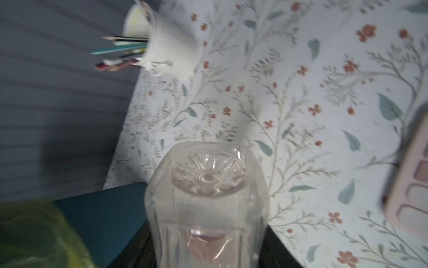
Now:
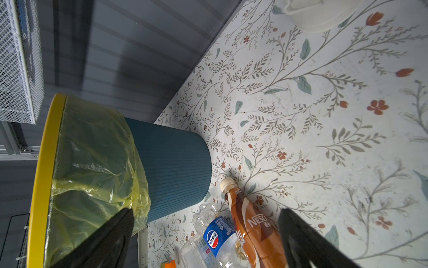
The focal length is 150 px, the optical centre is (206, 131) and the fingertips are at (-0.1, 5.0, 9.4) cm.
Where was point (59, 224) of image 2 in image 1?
out of view
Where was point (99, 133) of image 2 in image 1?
[18, 226]
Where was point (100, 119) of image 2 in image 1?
[17, 214]
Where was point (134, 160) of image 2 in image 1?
[68, 236]
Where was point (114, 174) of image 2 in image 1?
[41, 259]
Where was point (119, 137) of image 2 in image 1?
[42, 221]
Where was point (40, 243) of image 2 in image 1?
out of view
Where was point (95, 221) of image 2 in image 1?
out of view
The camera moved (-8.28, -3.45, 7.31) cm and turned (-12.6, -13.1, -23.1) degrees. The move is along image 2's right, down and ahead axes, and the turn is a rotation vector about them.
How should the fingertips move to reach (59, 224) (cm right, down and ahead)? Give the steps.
Same point in image 1: out of view, so can't triangulate
Depth by eye ≈ 17.7 cm
Right of the camera ≈ -17.4 cm
Down from the camera ≈ 10.4 cm
From the fingertips = (right, down, depth) - fingertips = (-17.4, 10.4, 17.7) - (-0.1, 5.0, 9.4) = (-17.3, 5.4, 8.3) cm
Between the fingers? no
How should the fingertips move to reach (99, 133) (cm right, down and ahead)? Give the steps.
Same point in image 1: (18, 226)
Lens distortion: small
With the camera's turn undone = (18, 226) rotated by (12.6, 13.1, 23.1) degrees = (83, 118)
Disparity in x = 83 - 99 = -16 px
Pixels from centre = 83 - 206 = -123 px
Depth = (focal length · move right - pixels from centre · move ahead) / disparity = (150 · (-8.28) - (-123) · 7.31) / (-16) = (-1242 - (-899.13)) / (-16) = -342.87 / (-16) = 21.4 cm
Right of the camera = (x - centre x) · depth / focal length = (99 - 206) · 21.4 / 150 = -15.3 cm
Down from the camera = (y - centre y) · depth / focal length = (133 - 131) · 21.4 / 150 = 0.3 cm
From the fingertips = (right, down, depth) - fingertips = (-15.3, 0.3, 21.4) - (-0.1, 5.0, 9.4) = (-15.2, -4.7, 12.0) cm
Between the fingers? no
